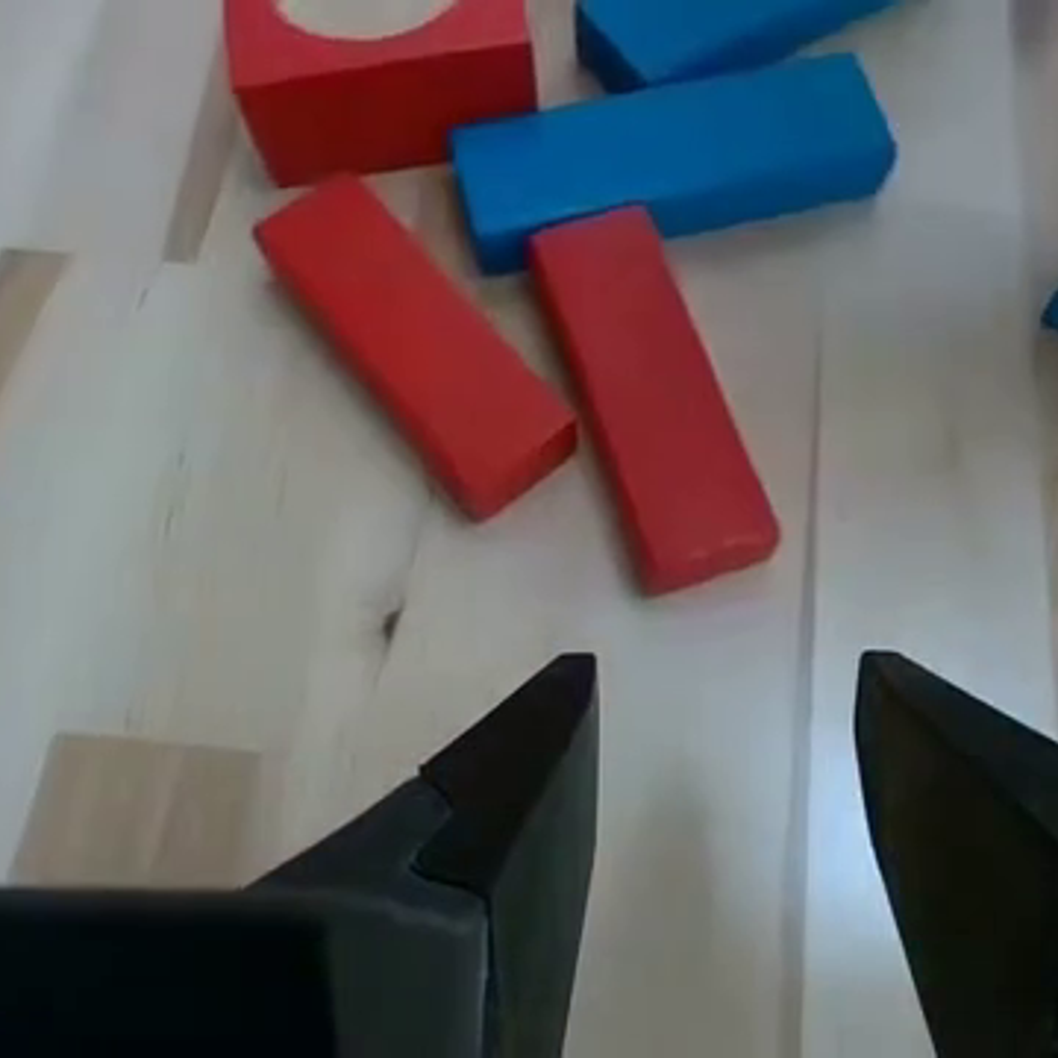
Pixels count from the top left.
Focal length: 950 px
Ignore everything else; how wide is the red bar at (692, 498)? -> 2.4 centimeters
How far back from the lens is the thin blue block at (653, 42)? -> 20.7 centimeters
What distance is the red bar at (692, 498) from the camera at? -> 16.9 centimeters
